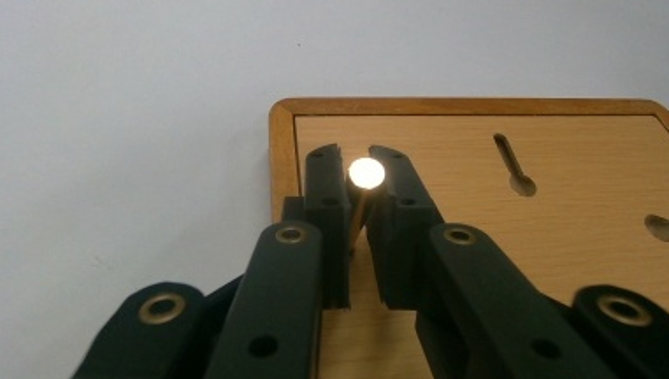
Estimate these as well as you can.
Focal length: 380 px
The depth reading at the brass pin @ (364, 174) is 0.09 metres.
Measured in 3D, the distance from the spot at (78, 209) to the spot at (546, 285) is 0.15 metres.
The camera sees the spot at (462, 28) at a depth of 0.22 metres.
